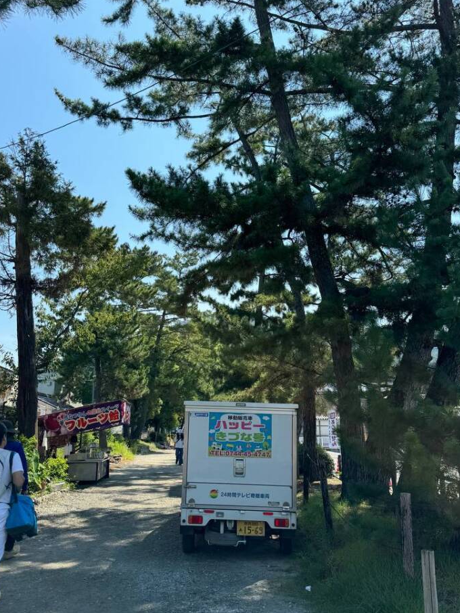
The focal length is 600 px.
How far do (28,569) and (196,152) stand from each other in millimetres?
10202

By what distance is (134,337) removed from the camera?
3602cm

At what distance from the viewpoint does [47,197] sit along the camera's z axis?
16.3m

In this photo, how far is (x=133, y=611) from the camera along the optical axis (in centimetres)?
660

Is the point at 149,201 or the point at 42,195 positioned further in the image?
the point at 42,195

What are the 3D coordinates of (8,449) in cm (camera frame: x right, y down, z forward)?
(-249, 161, 666)

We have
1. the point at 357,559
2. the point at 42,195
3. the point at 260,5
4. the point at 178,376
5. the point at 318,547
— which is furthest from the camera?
the point at 178,376

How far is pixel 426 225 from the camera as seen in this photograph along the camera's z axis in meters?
7.50

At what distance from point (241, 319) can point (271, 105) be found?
4.84 metres

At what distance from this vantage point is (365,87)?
9.95 meters

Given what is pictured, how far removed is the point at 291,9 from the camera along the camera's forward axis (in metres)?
12.1

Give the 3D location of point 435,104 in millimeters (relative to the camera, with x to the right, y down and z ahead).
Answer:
(3492, -3438, 10455)

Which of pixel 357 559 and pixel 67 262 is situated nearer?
pixel 357 559

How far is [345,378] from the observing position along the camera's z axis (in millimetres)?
9211

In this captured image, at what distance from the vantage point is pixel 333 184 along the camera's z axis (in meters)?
9.79

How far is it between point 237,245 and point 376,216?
2.66 metres

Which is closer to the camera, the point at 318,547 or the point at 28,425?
the point at 318,547

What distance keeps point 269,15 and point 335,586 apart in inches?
440

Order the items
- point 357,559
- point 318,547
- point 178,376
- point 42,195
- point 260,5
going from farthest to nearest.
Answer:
1. point 178,376
2. point 42,195
3. point 260,5
4. point 318,547
5. point 357,559

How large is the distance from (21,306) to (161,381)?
28.7 m

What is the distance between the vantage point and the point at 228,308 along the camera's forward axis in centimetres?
1445

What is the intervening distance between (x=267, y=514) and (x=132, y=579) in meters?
2.41

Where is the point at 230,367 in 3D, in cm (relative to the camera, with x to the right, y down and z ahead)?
(0, 150, 1483)
